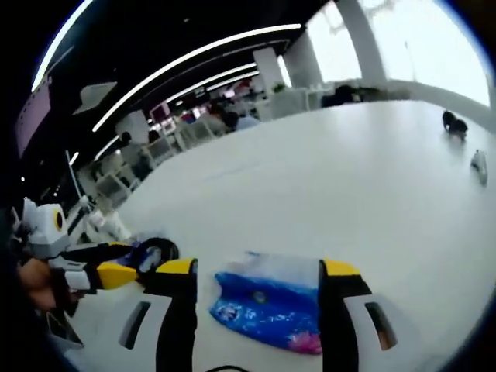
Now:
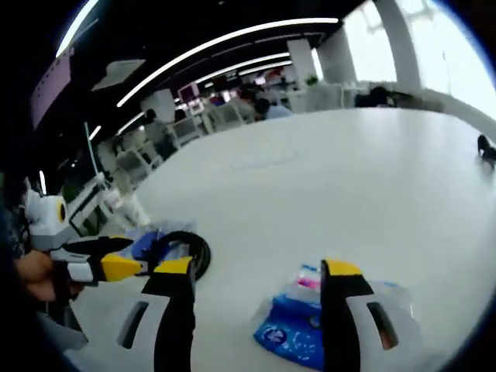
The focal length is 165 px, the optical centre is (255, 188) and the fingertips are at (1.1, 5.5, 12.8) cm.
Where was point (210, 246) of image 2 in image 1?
[179, 249]
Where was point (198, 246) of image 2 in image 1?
[167, 250]
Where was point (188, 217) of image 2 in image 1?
[162, 226]
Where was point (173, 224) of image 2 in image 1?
[149, 233]
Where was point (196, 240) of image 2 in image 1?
[166, 244]
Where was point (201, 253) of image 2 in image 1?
[170, 256]
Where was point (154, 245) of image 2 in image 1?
[134, 252]
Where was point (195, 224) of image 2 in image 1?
[166, 231]
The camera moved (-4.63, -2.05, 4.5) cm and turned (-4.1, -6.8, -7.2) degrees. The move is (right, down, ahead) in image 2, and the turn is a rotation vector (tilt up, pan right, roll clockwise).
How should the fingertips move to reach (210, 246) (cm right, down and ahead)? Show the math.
Match in image 1: (179, 249)
Lens distortion: too large to triangulate
Estimated depth ≈ 25.0 cm
Right of the camera ≈ -7.3 cm
Down from the camera ≈ 9.3 cm
Offset = (right, down, depth) - fingertips = (-7.3, 9.3, 25.0) - (1.1, 5.5, 12.8) = (-8.4, 3.8, 12.2) cm
Would the fingertips close on that exact spot? no
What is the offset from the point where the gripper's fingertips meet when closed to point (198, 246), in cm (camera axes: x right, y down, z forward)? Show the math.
Match in image 1: (167, 250)
Lens distortion: too large to triangulate
Estimated depth ≈ 22.7 cm
Right of the camera ≈ -8.7 cm
Down from the camera ≈ 8.6 cm
Offset = (right, down, depth) - fingertips = (-8.7, 8.6, 22.7) - (1.1, 5.5, 12.8) = (-9.8, 3.1, 9.9) cm
Would the fingertips close on that exact spot? no
